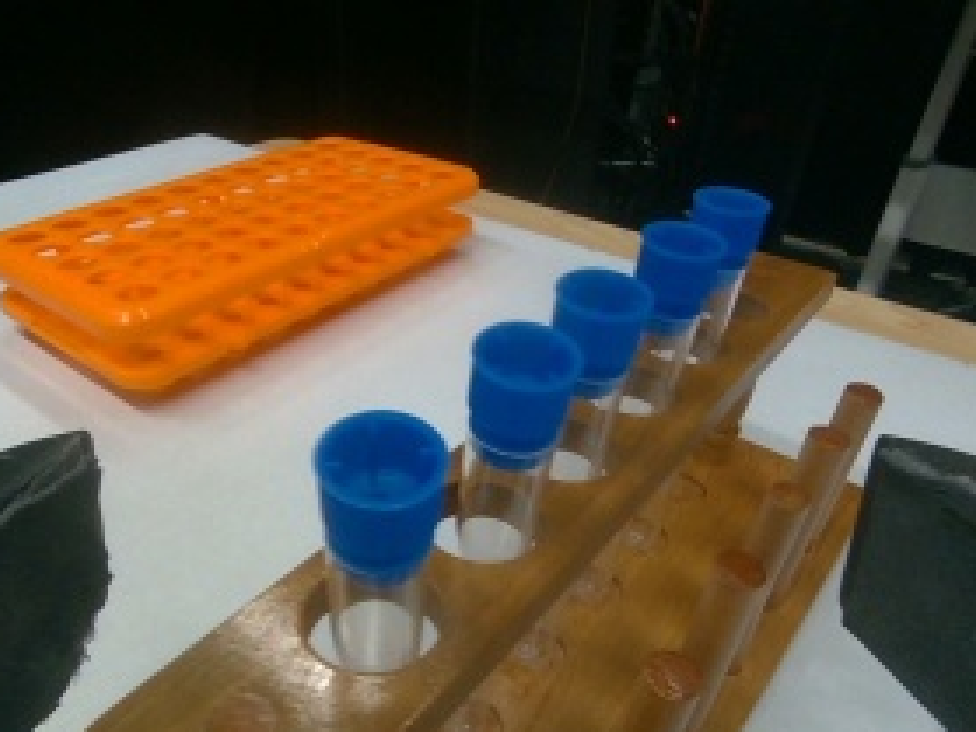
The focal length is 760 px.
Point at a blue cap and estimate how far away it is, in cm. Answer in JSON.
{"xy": [383, 453], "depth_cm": 10.3}
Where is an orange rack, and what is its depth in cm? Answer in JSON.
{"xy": [169, 274], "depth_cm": 32.5}
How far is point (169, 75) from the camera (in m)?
1.382
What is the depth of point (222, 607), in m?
0.234
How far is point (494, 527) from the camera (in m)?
0.128
